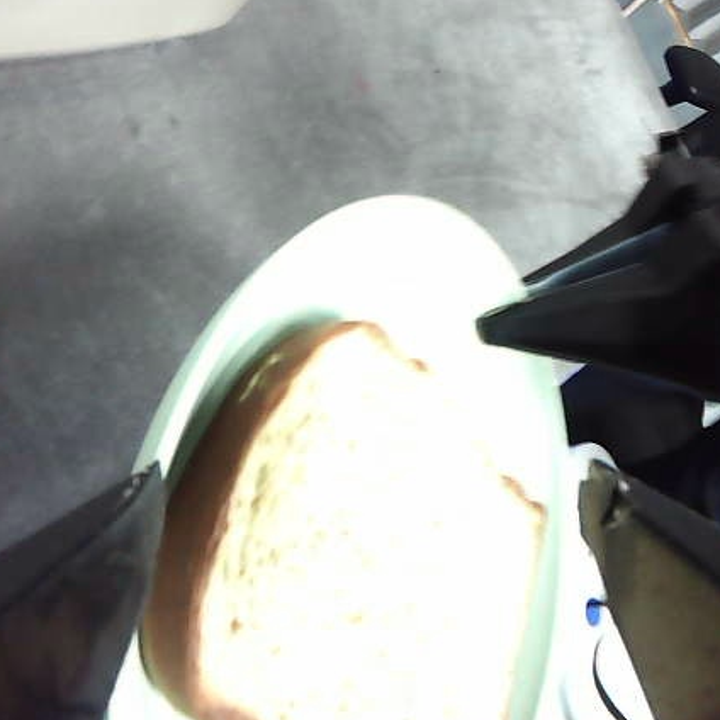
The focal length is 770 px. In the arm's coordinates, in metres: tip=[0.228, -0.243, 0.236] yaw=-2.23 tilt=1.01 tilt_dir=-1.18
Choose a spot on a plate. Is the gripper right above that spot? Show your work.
Plate: pixel (398, 262)
Going straight down, the gripper lands at: (310, 509)
Error right in the image ≈ 0.034 m
Error up in the image ≈ 0.075 m
Image right, in the arm's axes = (cos(yaw), sin(yaw)) = (cos(-2.23), sin(-2.23)) = (-0.612, -0.790)
Image up, in the arm's axes = (-sin(yaw), cos(yaw)) = (0.790, -0.612)
Move = error right * image right + error up * image up = 0.034 * (-0.612, -0.790) + 0.075 * (0.790, -0.612) = (0.038, -0.073) m
New position = tip + move = (0.228, -0.243) + (0.038, -0.073) = (0.266, -0.316) m
Distance to move = sqrt(0.038^2 + (-0.073)^2) = 0.082 m
Lined up (within 0.02 m)? 0.082 >= 0.02, so no
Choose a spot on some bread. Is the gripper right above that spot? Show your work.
Bread: pixel (348, 559)
Going straight down, the gripper lands at: (310, 509)
Error right in the image ≈ 0.012 m
Error up in the image ≈ -0.007 m
Image right, in the arm's axes = (cos(yaw), sin(yaw)) = (cos(-2.23), sin(-2.23)) = (-0.612, -0.790)
Image up, in the arm's axes = (-sin(yaw), cos(yaw)) = (0.790, -0.612)
Move = error right * image right + error up * image up = 0.012 * (-0.612, -0.790) + (-0.007) * (0.790, -0.612) = (-0.013, -0.005) m
New position = tip + move = (0.228, -0.243) + (-0.013, -0.005) = (0.215, -0.248) m
Distance to move = sqrt((-0.013)^2 + (-0.005)^2) = 0.014 m
Lined up (within 0.02 m)? 0.014 < 0.02, so yes
